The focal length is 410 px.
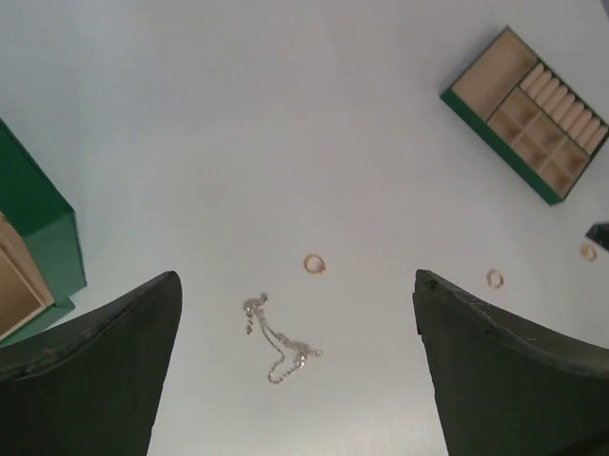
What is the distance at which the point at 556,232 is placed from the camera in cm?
55.4

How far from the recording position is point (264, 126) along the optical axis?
1.614 feet

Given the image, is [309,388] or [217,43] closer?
[309,388]

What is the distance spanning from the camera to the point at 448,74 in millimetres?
571

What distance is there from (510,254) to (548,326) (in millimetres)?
103

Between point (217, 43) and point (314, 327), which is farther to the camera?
point (217, 43)

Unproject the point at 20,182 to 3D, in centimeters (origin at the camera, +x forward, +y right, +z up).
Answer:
(21.3, -15.0, 2.4)

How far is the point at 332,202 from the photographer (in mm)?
491

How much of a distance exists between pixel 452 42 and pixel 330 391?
19.73 inches

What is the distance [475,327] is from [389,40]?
1.796ft

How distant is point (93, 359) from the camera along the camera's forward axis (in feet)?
0.282

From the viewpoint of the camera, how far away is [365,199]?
501 mm

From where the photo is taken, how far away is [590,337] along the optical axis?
532 mm

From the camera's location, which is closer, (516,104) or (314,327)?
(314,327)

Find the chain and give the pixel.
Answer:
[281,342]

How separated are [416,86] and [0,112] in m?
0.496

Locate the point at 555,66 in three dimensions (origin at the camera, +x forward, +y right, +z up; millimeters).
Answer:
(619, 380, 246)

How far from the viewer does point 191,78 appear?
0.485m
